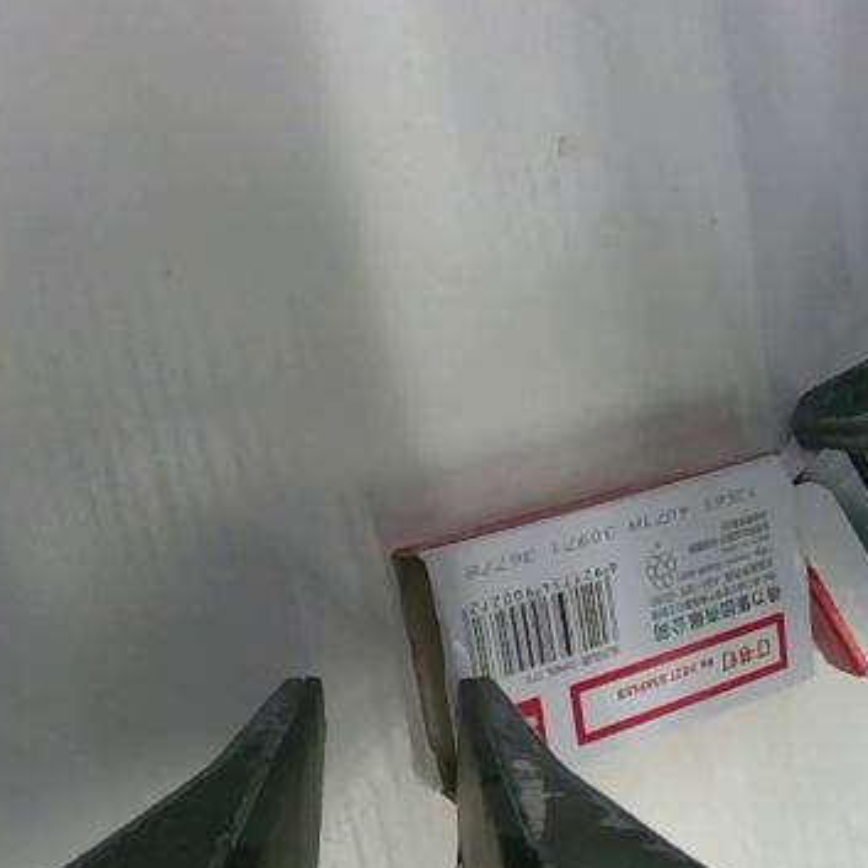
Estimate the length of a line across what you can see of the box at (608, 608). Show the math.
Physical span ≈ 3.8 cm
Edges: (582, 503), (641, 736)
Span in the image = √((641 - 582)² + (736 - 503)²) = 240 px
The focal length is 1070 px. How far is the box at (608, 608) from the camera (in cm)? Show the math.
Depth = focal length · physical span / span in the image = 1070 · 3.8 / 240 = 16.9 cm
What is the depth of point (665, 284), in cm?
17.3
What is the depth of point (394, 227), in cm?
15.1
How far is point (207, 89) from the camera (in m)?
0.138
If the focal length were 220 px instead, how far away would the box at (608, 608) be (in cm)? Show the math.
Depth = focal length · physical span / span in the image = 220 · 3.8 / 240 = 3.5 cm
